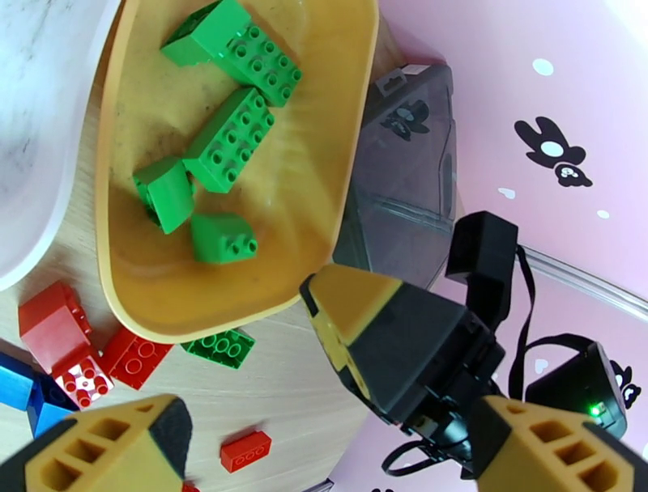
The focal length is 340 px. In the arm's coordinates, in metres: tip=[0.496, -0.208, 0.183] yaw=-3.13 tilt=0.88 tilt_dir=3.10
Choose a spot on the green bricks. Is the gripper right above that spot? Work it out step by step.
Green bricks: pixel (231, 139)
Going straight down, the gripper lands at: (123, 246)
Offset right in the picture ≈ 0.072 m
Offset up in the picture ≈ 0.051 m
Picture right, in the arm's axes = (cos(yaw), sin(yaw)) = (cos(-3.13), sin(-3.13)) = (-1.000, -0.012)
Picture up, in the arm's axes = (-sin(yaw), cos(yaw)) = (0.012, -1.000)
Move = offset right × picture right + offset up × picture up = 0.072 × (-1.000, -0.012) + 0.051 × (0.012, -1.000) = (-0.071, -0.052) m
Target = tip + move = (0.496, -0.208) + (-0.071, -0.052) = (0.425, -0.260) m
Length of the move = √((-0.071)² + (-0.052)²) = 0.088 m
Lined up (within 0.02 m)? 0.088 ≥ 0.02, so no
